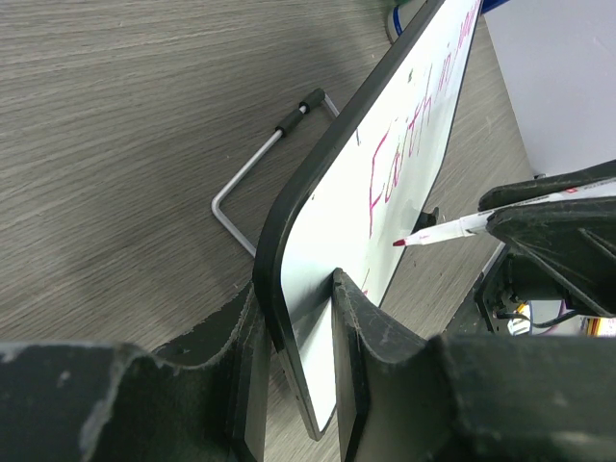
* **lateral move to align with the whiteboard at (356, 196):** right by 0.021m
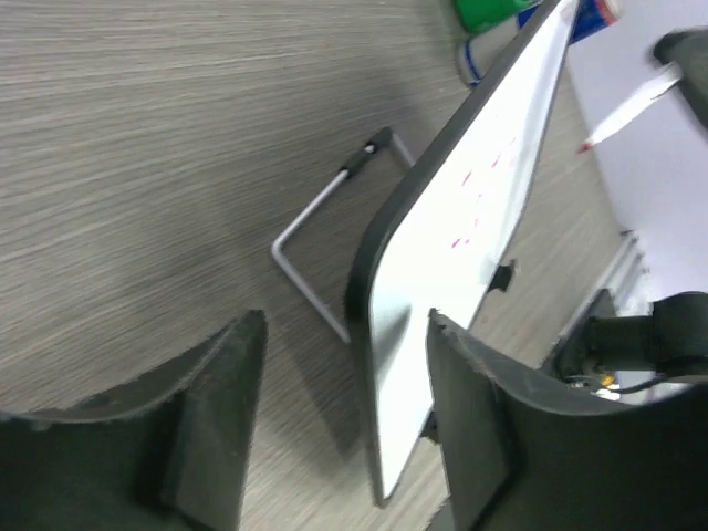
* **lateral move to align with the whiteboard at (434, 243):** right by 0.031m
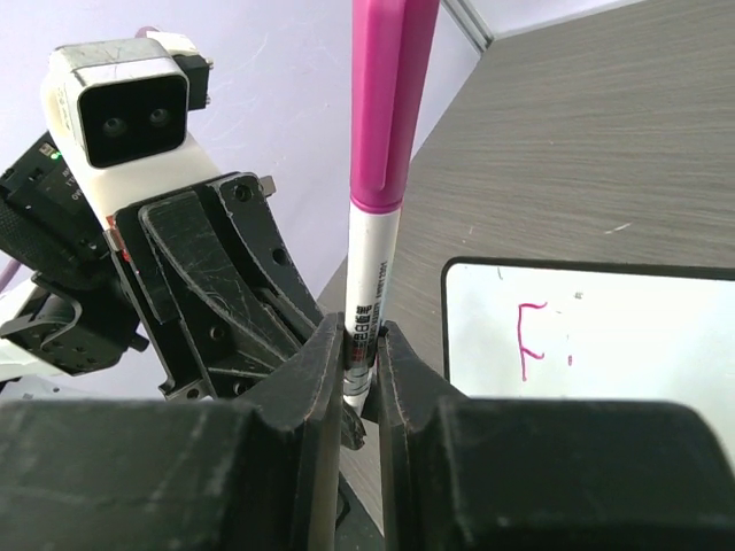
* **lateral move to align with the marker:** right by 0.006m
